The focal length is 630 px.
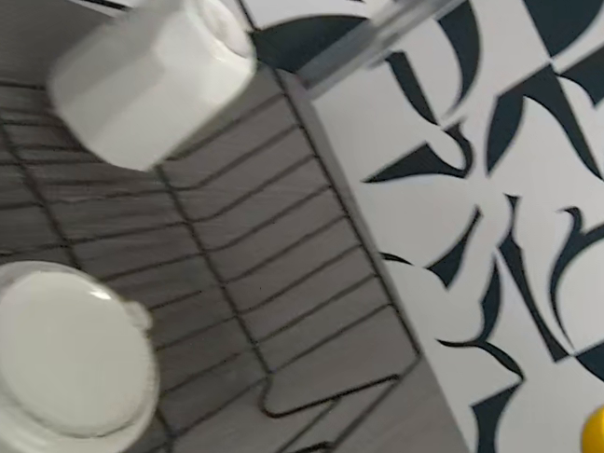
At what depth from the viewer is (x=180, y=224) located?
1.801ft

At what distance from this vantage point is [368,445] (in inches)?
23.38

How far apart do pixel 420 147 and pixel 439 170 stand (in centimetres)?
4.0

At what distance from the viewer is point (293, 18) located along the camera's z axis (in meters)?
0.80

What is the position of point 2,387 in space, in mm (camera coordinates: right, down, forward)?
(-100, 55, 260)

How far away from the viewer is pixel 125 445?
29.0cm

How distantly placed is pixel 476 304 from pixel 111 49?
0.54 meters

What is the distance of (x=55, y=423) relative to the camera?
0.27 meters

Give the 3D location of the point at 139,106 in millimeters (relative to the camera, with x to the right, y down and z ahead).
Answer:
(-94, -70, 453)

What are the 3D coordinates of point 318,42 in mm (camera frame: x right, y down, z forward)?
(32, -223, 859)

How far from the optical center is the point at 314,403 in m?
0.54

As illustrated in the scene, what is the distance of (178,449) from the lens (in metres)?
0.44

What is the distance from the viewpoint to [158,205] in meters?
0.54

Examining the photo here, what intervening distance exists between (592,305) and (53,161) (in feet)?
1.91

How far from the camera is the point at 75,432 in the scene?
0.27 meters

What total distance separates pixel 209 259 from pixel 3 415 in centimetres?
29.8

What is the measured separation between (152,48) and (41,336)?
0.21 meters
